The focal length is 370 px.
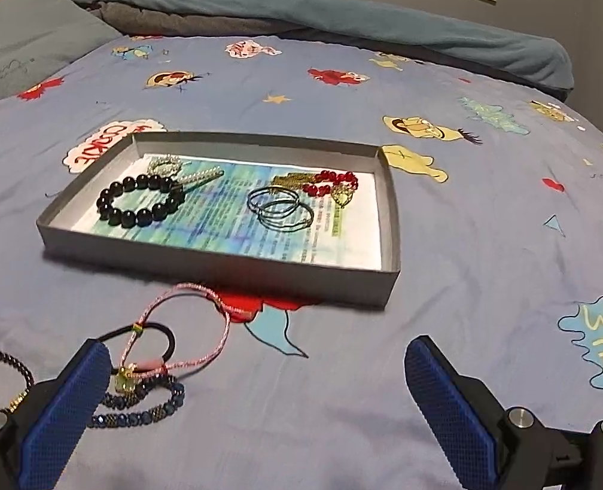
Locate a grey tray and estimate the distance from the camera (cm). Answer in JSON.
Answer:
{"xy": [210, 262], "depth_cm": 24.6}

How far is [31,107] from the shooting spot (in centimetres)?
51.5

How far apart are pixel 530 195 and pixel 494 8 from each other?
209.6 centimetres

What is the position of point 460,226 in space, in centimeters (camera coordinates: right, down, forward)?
(15.8, -1.8, 33.9)

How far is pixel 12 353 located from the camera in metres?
0.19

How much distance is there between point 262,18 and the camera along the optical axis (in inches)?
39.24

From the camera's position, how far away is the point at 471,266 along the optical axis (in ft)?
0.97

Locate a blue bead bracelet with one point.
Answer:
(138, 406)

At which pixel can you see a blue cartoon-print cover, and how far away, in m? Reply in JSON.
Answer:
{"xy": [498, 268], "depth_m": 0.295}

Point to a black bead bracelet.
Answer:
[137,203]

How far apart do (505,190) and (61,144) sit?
1.959 ft

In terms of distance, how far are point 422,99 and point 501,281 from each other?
49.0cm

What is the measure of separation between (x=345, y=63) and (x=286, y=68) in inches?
6.92

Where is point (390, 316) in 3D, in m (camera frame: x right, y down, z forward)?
(0.063, 0.049, 0.250)

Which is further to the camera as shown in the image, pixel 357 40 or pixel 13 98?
pixel 357 40

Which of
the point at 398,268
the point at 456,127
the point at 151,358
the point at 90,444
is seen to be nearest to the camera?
the point at 90,444

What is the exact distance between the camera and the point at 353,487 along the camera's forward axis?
153 millimetres

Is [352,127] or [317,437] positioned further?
[352,127]

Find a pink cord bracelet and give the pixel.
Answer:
(192,322)

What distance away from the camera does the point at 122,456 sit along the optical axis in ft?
0.51

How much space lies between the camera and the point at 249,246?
298 millimetres

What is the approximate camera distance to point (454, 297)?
265 millimetres
